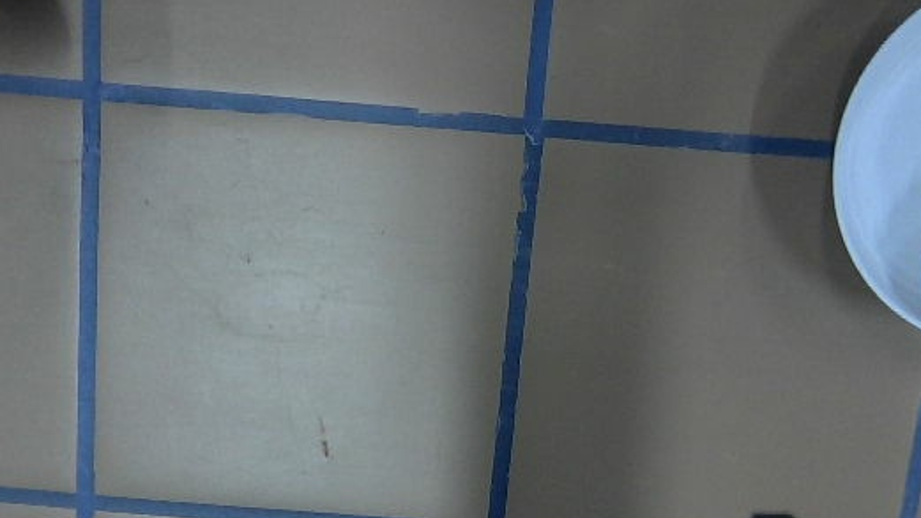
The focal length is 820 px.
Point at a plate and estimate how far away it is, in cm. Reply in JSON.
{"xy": [913, 138], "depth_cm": 44.5}
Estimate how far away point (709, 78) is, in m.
0.441
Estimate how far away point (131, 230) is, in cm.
45.6
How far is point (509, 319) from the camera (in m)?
0.463
